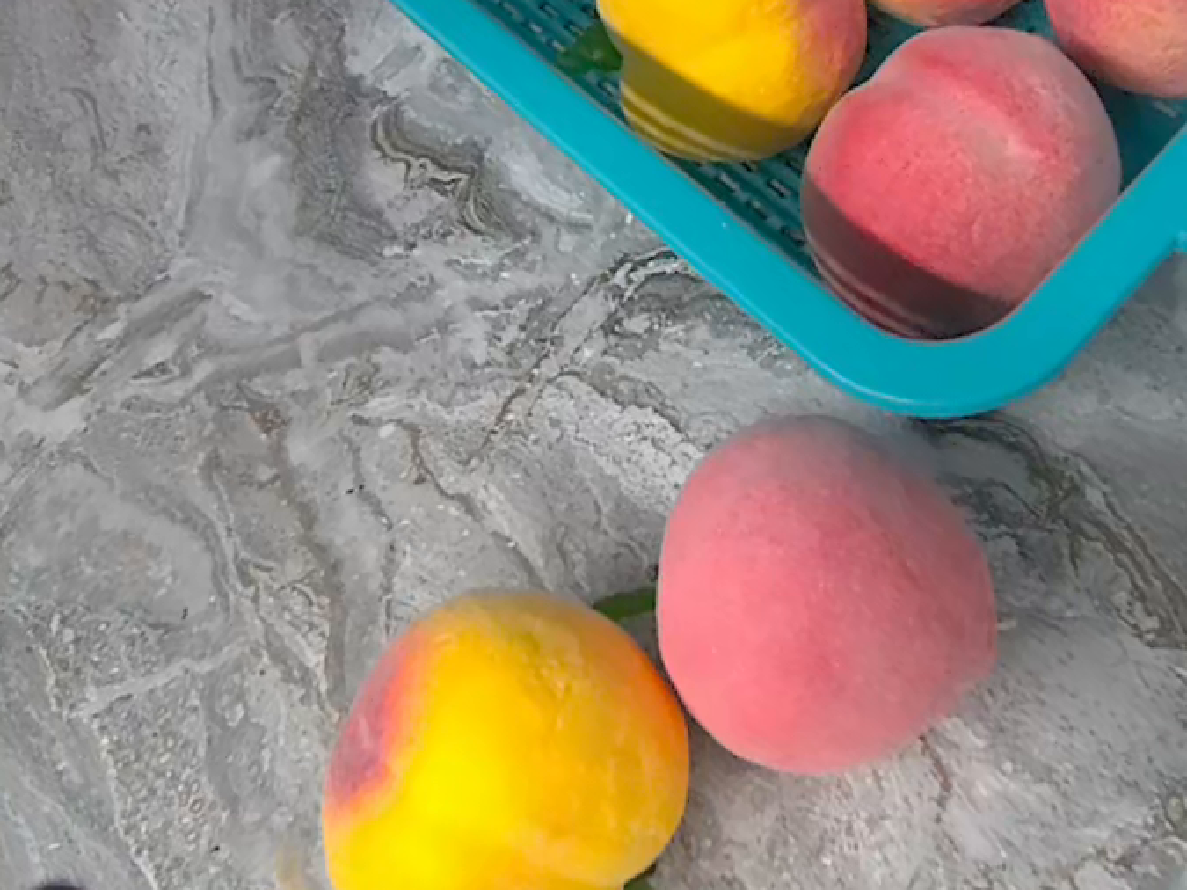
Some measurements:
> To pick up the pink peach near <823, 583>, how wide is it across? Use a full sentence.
For the pink peach near <823, 583>, the width is 7.2 centimetres.
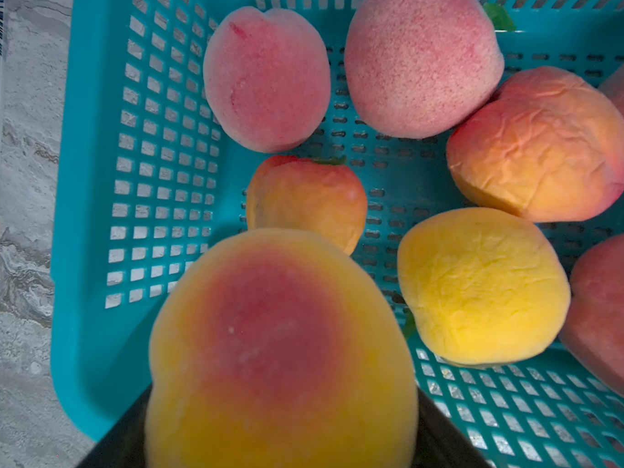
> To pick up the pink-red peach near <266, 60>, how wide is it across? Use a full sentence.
For the pink-red peach near <266, 60>, the width is 6.9 centimetres.
